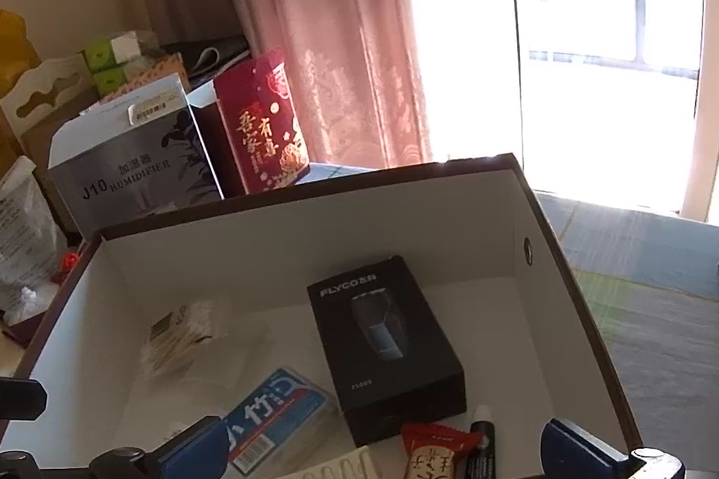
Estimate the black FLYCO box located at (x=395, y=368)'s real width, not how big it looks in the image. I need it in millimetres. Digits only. 77
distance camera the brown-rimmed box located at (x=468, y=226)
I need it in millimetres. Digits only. 388
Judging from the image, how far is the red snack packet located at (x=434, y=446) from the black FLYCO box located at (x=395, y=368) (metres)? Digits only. 0.06
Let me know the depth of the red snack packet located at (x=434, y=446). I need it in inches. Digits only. 11
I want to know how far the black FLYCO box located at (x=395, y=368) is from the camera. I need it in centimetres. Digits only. 32
